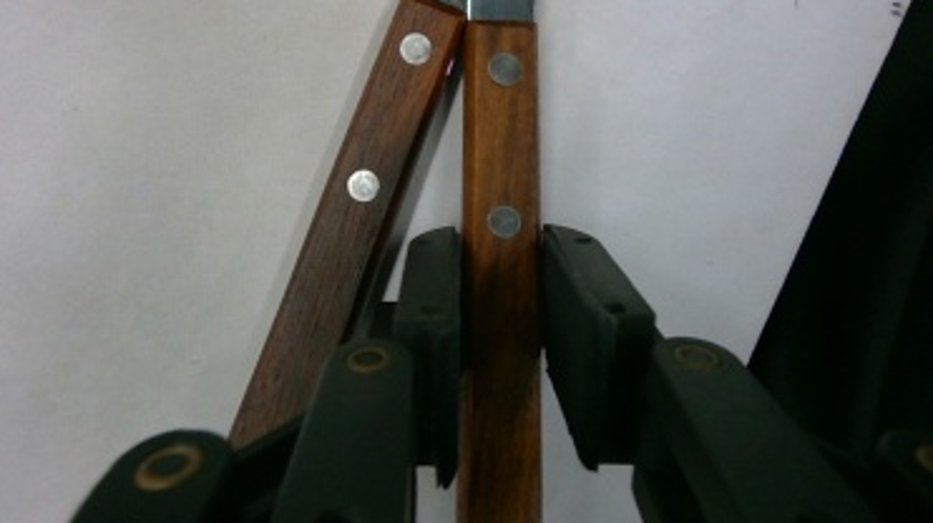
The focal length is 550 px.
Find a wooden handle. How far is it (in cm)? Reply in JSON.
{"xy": [345, 250], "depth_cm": 10.2}
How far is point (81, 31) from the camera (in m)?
0.11
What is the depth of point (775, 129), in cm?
11.1
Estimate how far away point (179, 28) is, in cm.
10.9
